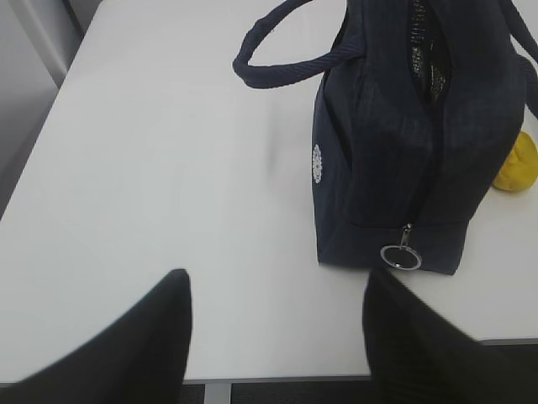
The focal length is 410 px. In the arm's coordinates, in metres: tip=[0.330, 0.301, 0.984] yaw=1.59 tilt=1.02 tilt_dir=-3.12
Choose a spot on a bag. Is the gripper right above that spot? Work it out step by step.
Bag: at (403, 127)
Where the gripper would land: below the picture
Gap right in the picture: about 0.070 m
Gap up in the picture: about 0.121 m
Picture right, in the arm's axes = (cos(yaw), sin(yaw)) = (cos(1.59), sin(1.59)) = (-0.019, 1.000)
Picture up, in the arm's axes = (-sin(yaw), cos(yaw)) = (-1.000, -0.019)
Move = gap right * picture right + gap up * picture up = 0.070 * (-0.019, 1.000) + 0.121 * (-1.000, -0.019) = (-0.122, 0.068) m
New position = tip + move = (0.330, 0.301) + (-0.122, 0.068) = (0.208, 0.369) m
Distance to move = sqrt((-0.122)^2 + 0.068^2) = 0.140 m
Lined up (within 0.02 m)? 0.140 >= 0.02, so no
